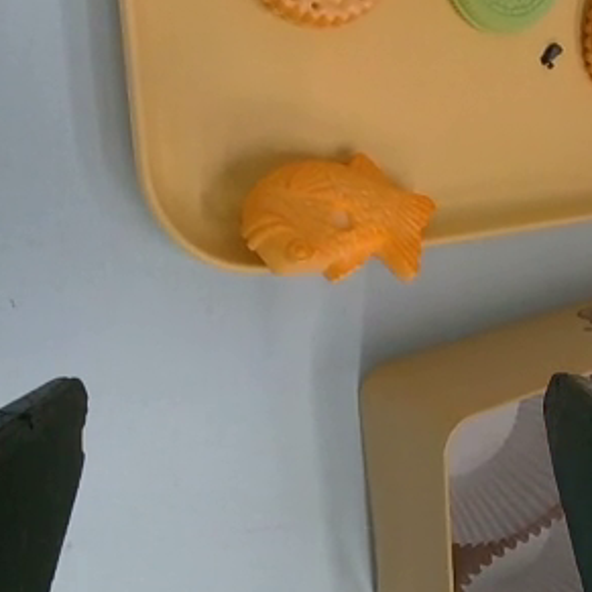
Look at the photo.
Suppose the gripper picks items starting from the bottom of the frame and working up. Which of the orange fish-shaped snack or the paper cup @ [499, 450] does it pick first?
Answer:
The paper cup
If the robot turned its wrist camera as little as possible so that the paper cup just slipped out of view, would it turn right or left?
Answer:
Left
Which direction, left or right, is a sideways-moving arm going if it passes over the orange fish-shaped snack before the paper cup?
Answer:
Right
